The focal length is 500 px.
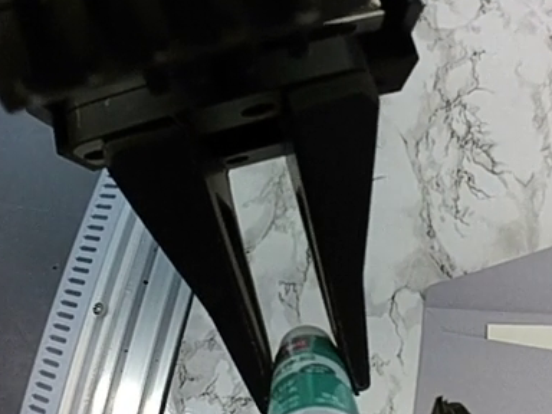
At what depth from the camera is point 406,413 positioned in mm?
313

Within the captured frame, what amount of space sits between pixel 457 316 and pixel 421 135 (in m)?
0.162

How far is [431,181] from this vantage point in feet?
1.294

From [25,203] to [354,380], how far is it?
44.3 centimetres

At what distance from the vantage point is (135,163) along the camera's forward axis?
0.105 meters

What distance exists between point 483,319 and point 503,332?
18 millimetres

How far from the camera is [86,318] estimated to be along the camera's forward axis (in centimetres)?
39.2

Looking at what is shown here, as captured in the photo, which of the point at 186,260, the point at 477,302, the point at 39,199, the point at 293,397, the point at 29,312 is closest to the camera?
the point at 293,397

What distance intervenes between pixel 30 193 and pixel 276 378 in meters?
0.445

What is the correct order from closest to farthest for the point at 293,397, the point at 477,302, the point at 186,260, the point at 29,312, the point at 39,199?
the point at 293,397
the point at 186,260
the point at 477,302
the point at 29,312
the point at 39,199

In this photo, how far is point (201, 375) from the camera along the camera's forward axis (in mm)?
352

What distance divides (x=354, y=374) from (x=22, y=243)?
41.7 cm

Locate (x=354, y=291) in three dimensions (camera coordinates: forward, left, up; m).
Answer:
(0.117, -0.019, -0.020)

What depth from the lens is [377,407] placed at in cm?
31.9

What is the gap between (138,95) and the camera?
0.105 metres

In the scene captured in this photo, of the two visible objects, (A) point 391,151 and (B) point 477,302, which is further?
(A) point 391,151

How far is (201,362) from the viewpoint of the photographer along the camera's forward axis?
14.04 inches

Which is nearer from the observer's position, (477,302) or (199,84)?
(199,84)

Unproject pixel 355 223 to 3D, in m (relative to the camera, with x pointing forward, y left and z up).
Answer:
(0.113, -0.018, -0.004)

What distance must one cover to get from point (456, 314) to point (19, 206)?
16.60 inches

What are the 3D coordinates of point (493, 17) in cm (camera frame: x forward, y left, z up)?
(47.3, -23.4, 20.3)

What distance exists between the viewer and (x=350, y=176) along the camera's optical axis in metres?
0.110

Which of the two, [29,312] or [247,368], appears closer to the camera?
[247,368]
